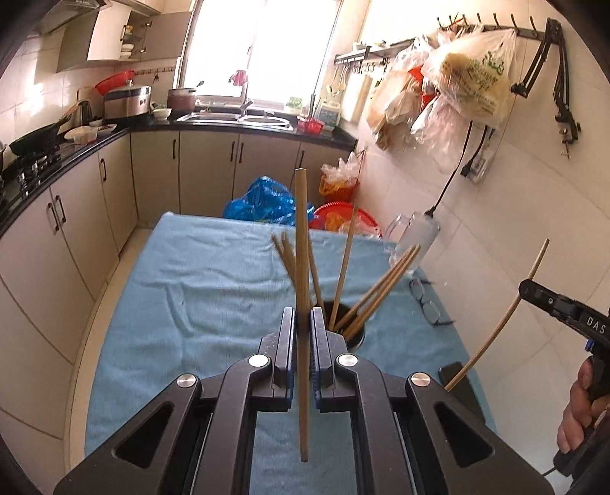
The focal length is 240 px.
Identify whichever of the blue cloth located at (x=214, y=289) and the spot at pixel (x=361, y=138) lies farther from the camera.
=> the spot at pixel (x=361, y=138)
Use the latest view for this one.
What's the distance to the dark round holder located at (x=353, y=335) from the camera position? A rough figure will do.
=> ~29 cm
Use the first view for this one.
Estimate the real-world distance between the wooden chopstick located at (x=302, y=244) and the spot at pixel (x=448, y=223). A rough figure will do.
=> ~71 cm
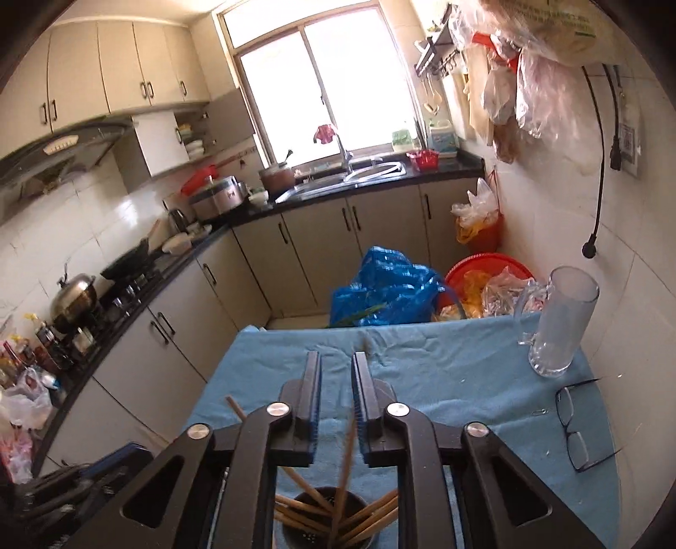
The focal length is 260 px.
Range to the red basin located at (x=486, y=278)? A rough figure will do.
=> ~72 cm
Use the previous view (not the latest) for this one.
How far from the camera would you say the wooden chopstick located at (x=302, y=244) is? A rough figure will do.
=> ~13 cm
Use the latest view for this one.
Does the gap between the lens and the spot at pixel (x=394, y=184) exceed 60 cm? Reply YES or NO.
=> YES
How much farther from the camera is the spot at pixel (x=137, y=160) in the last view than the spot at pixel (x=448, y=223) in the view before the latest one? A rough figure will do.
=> 37 cm
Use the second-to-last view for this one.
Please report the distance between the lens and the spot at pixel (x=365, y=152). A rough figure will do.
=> ~121 cm
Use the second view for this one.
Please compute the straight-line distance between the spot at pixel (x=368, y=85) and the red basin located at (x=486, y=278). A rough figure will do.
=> ~149 cm
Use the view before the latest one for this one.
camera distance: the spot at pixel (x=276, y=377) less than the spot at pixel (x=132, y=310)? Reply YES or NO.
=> YES
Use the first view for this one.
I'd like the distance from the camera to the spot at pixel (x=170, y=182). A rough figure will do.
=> ~129 cm
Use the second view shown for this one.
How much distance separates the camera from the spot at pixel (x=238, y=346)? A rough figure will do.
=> ~54 cm
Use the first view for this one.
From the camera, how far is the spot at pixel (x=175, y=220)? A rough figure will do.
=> ~51 cm
